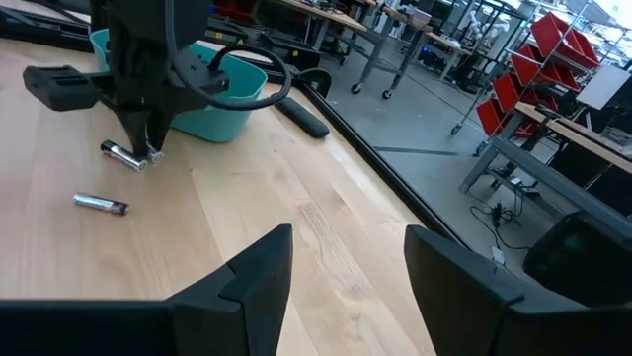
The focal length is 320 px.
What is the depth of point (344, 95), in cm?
353.4
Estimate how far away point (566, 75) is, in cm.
331.5
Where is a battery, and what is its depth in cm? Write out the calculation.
Position in the image: (84, 199)
Opposite edges: (73, 197), (127, 210)
Size in the image = sqrt((127 - 73)**2 + (210 - 197)**2) = 56 px
Actual size ~ 4.7 cm
Depth = focal length * actual size / size in the image = 320 * 4.7 / 56 = 26.9 cm
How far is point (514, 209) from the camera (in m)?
2.750
